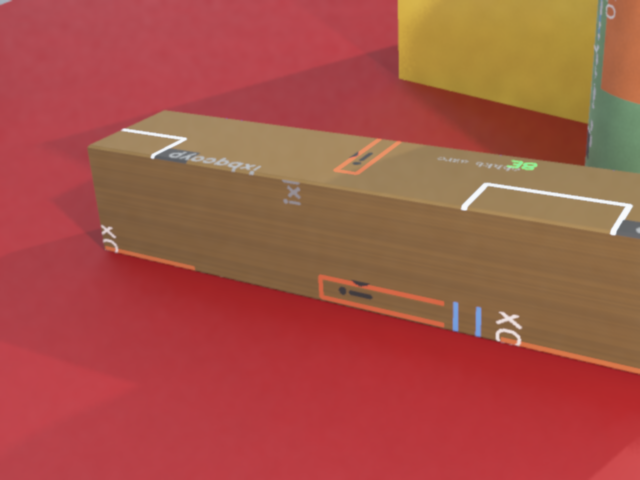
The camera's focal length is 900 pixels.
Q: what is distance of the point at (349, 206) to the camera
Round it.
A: 26cm
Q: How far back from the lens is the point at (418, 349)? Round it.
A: 25cm
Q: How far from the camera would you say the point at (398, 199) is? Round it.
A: 25cm
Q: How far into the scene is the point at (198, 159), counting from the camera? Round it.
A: 28cm
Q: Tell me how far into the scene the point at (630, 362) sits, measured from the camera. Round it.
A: 23cm
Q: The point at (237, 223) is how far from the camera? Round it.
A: 28cm
